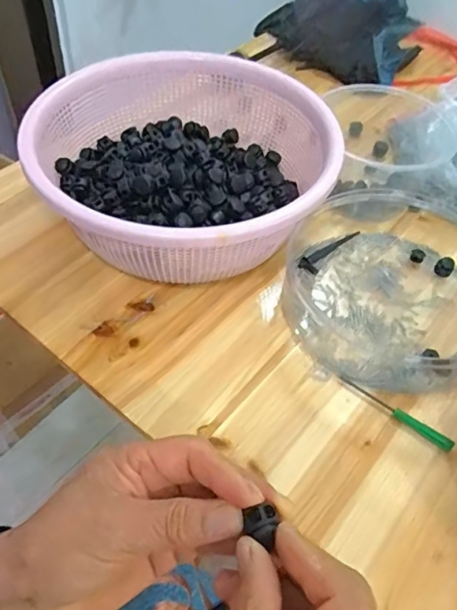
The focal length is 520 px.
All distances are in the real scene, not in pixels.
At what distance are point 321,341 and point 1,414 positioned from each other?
862mm

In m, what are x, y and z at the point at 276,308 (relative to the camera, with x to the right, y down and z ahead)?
(0.043, 0.004, 0.472)

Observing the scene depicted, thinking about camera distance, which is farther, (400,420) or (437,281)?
(437,281)

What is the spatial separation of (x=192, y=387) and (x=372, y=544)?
17.6 centimetres

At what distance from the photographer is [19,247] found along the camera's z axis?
509 mm

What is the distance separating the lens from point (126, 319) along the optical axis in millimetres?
461

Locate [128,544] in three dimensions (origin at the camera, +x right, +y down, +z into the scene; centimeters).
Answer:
(-4.5, 10.8, 22.8)

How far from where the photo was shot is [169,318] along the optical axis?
1.517 feet

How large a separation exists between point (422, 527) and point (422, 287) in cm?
22.8

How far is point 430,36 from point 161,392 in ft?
2.30

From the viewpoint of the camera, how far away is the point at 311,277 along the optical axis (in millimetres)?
491

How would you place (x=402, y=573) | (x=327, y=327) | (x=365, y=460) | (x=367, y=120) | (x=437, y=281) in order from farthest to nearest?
(x=367, y=120), (x=437, y=281), (x=327, y=327), (x=365, y=460), (x=402, y=573)

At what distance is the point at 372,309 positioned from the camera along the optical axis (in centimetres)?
47.3

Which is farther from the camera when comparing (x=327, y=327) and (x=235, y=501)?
(x=327, y=327)

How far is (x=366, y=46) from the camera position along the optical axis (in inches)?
28.70

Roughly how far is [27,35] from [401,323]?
125.1 centimetres

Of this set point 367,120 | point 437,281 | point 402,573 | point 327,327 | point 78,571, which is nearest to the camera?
point 78,571

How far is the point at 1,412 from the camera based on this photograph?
1.07m

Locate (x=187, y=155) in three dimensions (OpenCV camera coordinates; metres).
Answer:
(-0.039, -0.140, 0.497)

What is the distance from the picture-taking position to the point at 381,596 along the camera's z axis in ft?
1.06

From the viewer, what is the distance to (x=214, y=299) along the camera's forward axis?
48.0 centimetres

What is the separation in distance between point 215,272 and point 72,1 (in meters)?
1.04

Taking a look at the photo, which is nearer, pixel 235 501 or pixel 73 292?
pixel 235 501
